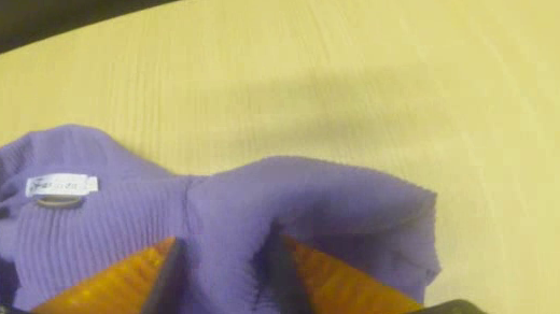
Question: At what distance from the camera does the spot at x=369, y=137 appear?
Answer: 21.5cm

Question: Work out which of the spot at x=106, y=282 and the spot at x=234, y=65 is closer to the camera.
Answer: the spot at x=106, y=282

Question: How far into the scene is the spot at x=12, y=313, counting from the camera?
Answer: 6.5cm

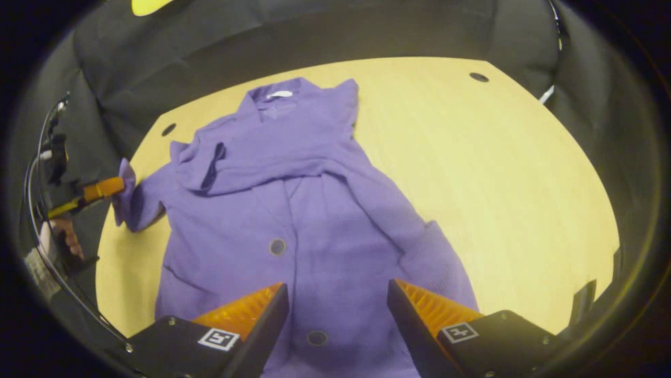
Question: At what distance from the camera does the spot at x=332, y=66 appear?
Answer: 49.5cm

Question: Work out which of the spot at x=497, y=198 and the spot at x=154, y=217 is closer to the camera.
Answer: the spot at x=497, y=198

Question: How far into the scene is the spot at x=475, y=287, counting from the camera?
Answer: 16.8cm

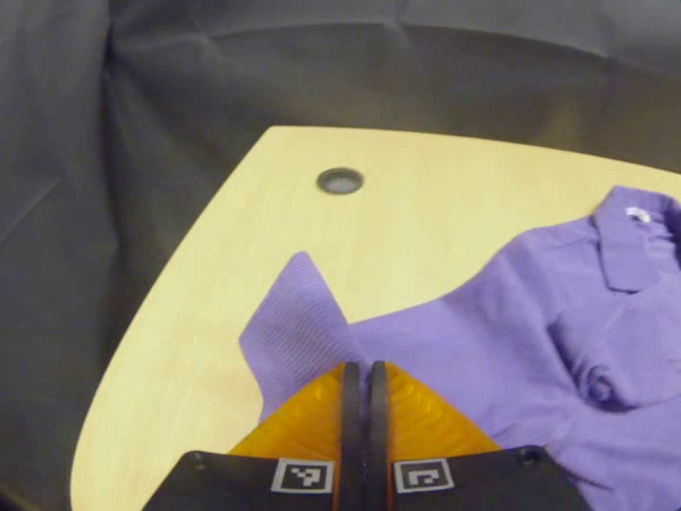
Question: At what distance from the camera does the spot at x=287, y=172 appear?
Answer: 43.0cm

Question: Work out which of the spot at x=249, y=36 and the spot at x=505, y=202 is closer to the camera.
Answer: the spot at x=505, y=202

Question: How far into the scene is the spot at x=496, y=37, counting from the camera?
Answer: 35.7cm

